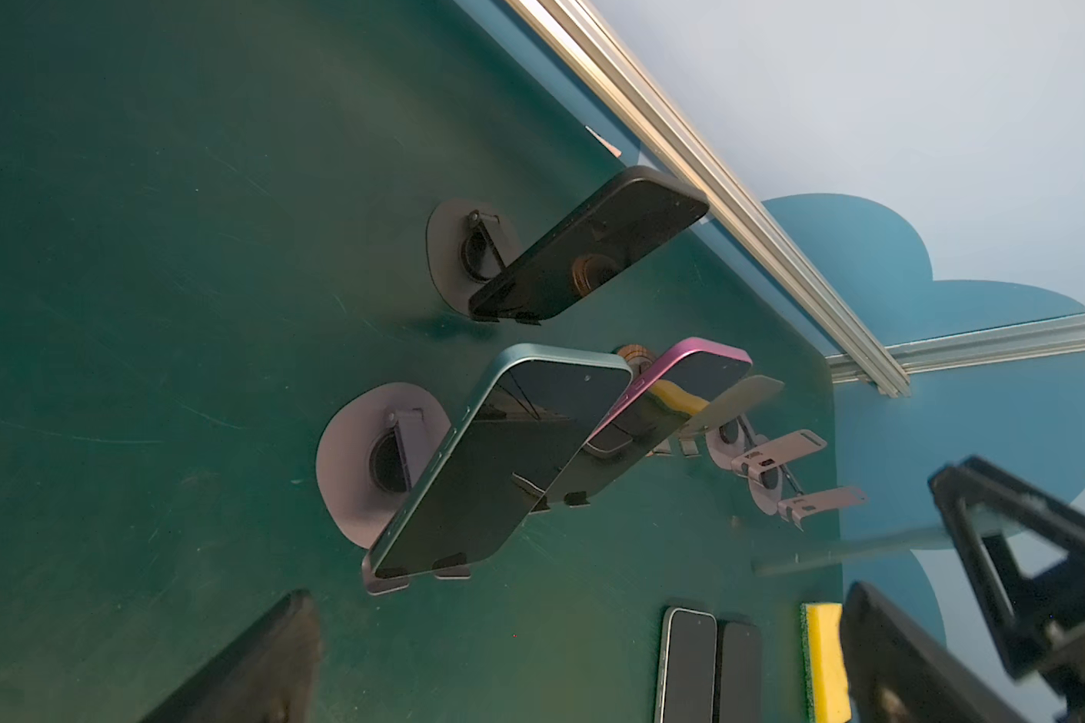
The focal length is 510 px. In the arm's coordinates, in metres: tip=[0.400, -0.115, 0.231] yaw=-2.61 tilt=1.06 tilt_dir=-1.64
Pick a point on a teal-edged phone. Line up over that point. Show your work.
Teal-edged phone: pixel (490, 472)
Going straight down, the gripper lands at: (237, 555)
Offset right in the picture: about 0.064 m
Offset up in the picture: about 0.031 m
Picture right, in the arm's axes = (cos(yaw), sin(yaw)) = (cos(-2.61), sin(-2.61)) = (-0.862, -0.507)
Picture up, in the arm's axes = (-sin(yaw), cos(yaw)) = (0.507, -0.862)
Move = offset right * picture right + offset up * picture up = 0.064 * (-0.862, -0.507) + 0.031 * (0.507, -0.862) = (-0.039, -0.059) m
New position = tip + move = (0.400, -0.115) + (-0.039, -0.059) = (0.361, -0.174) m
Length of the move = sqrt((-0.039)^2 + (-0.059)^2) = 0.071 m
Lined up to begin with (within 0.02 m)? 0.071 >= 0.02, so no
